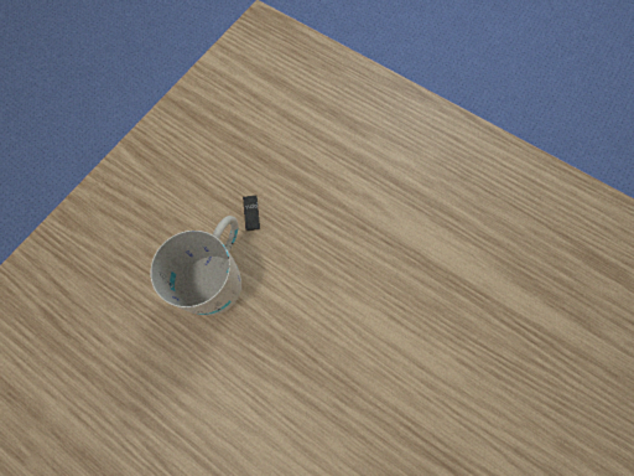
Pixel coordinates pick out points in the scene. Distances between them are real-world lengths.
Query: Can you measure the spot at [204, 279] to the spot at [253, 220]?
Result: 107 mm
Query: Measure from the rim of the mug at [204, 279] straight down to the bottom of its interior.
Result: 94 mm
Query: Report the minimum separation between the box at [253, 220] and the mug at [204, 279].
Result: 25 mm
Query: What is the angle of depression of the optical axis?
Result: 71°
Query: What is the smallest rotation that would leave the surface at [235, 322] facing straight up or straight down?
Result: 0°
